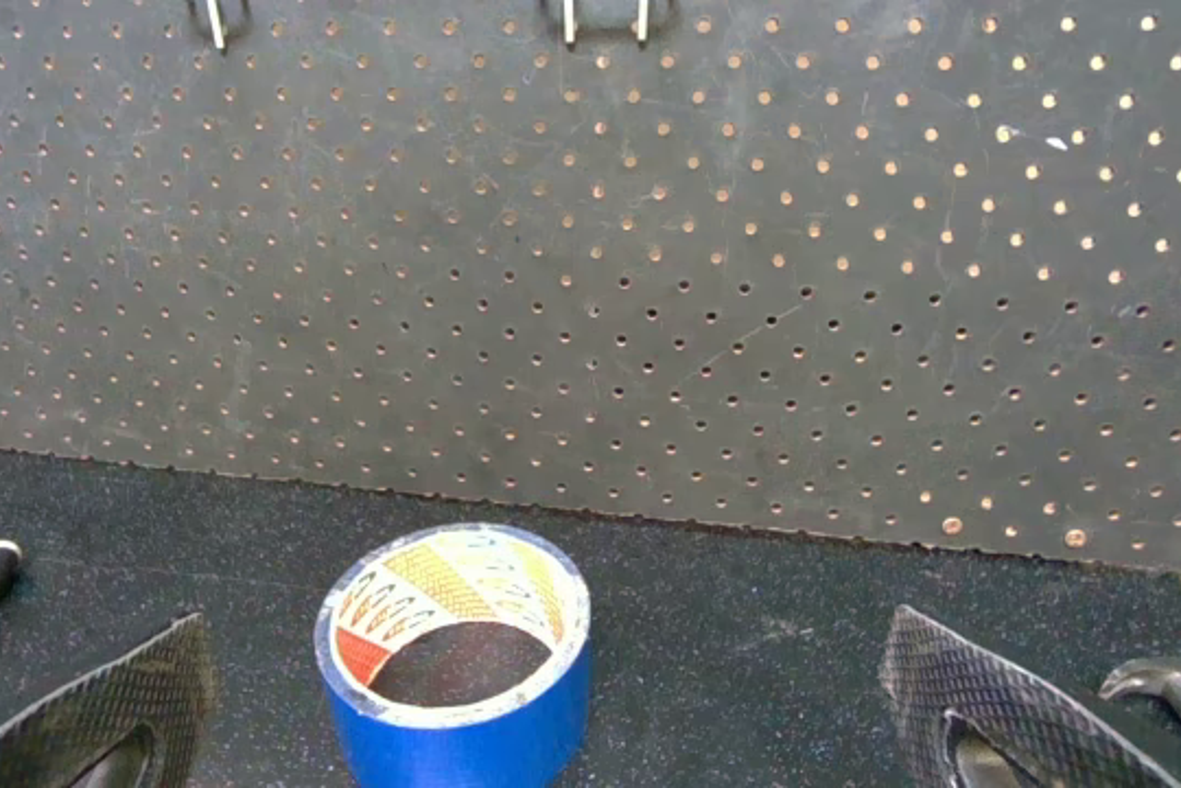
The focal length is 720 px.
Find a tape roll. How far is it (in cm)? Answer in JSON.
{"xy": [482, 723], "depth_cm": 20.3}
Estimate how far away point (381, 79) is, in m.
0.300
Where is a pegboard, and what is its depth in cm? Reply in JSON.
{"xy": [788, 270], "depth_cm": 29.6}
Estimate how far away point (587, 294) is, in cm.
31.6
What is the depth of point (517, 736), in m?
0.214
